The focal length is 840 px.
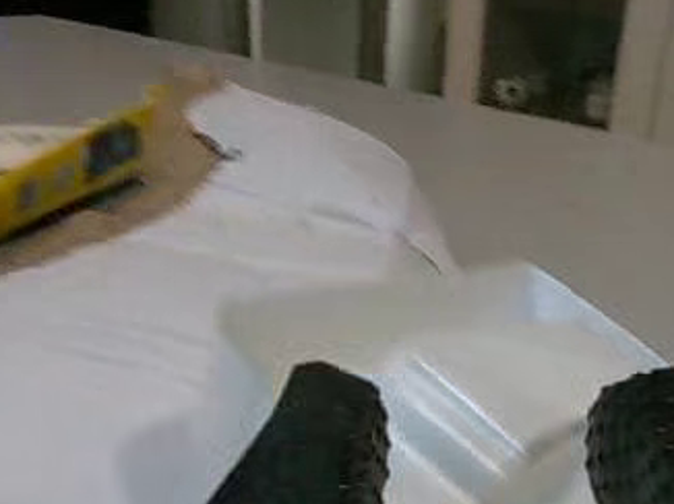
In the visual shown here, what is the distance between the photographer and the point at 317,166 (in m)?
0.32

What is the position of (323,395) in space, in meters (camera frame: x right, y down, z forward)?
(-0.001, 0.015, 0.088)

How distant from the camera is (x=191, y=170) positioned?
31.4cm

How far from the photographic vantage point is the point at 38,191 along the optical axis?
37.3 cm

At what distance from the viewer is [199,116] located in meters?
0.33

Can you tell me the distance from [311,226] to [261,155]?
39 mm

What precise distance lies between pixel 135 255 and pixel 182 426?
86mm

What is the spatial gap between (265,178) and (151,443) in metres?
0.15

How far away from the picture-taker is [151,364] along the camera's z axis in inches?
7.88

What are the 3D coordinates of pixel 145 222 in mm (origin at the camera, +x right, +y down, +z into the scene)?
(-62, -9, 285)

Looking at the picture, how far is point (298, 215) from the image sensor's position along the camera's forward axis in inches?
11.74

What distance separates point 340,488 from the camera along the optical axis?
0.07 meters

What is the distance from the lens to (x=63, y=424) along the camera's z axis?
0.592ft

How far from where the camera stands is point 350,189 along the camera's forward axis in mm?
312

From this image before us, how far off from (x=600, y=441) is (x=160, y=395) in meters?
0.12

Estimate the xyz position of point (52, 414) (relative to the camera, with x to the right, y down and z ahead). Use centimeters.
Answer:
(-6.0, 3.5, 18.2)

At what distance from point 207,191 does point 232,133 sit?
0.03 m
